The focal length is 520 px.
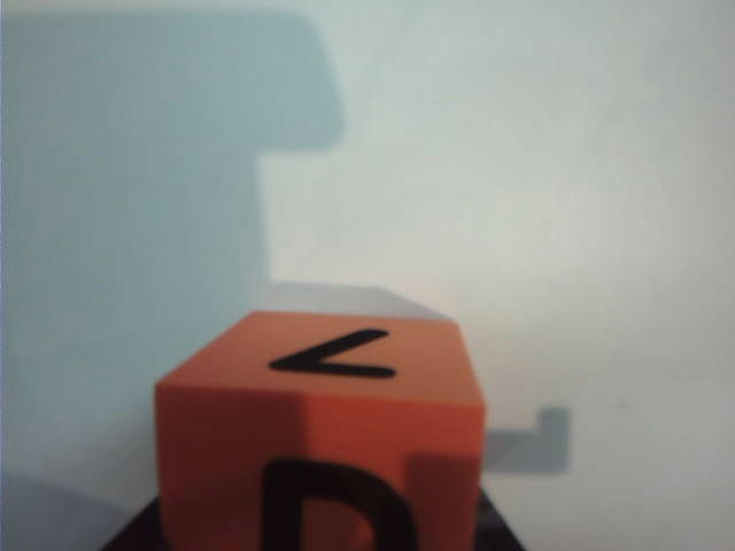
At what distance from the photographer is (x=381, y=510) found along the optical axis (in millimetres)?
83

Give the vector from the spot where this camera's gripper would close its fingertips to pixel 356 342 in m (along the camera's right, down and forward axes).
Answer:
(0.005, -0.024, 0.014)

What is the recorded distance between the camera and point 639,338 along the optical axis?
4.96 inches

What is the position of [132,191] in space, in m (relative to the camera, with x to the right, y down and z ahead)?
(-0.058, -0.020, 0.125)

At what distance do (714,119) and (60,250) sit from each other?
0.155 metres

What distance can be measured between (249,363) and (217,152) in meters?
0.055

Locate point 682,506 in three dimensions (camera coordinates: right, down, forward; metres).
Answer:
(0.079, 0.060, 0.135)

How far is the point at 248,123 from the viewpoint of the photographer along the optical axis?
120mm

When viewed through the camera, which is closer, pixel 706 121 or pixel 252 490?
pixel 252 490

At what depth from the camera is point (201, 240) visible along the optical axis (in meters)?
0.126

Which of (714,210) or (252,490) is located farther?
(714,210)

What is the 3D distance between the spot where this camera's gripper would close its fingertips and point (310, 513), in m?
0.011

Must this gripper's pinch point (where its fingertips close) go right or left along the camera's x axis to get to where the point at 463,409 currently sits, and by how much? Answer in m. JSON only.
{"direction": "right", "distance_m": 0.023}

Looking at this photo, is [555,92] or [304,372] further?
[555,92]

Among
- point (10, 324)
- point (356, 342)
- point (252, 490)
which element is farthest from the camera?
point (10, 324)

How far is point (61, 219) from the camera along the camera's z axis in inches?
5.00

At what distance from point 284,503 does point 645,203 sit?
3.90 inches

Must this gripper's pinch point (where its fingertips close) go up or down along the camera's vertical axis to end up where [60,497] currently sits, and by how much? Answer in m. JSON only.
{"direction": "down", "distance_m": 0.023}

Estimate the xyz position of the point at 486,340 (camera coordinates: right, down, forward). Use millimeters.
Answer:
(27, 16, 128)

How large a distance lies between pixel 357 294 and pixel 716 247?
0.084 metres

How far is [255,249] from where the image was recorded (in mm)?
126

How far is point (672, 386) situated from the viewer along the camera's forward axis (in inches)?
5.05

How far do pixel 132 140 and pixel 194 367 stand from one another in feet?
0.207

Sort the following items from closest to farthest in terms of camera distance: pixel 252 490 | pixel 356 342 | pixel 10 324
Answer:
pixel 252 490 < pixel 356 342 < pixel 10 324

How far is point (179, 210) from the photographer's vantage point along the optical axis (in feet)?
0.410

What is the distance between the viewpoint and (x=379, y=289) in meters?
0.127
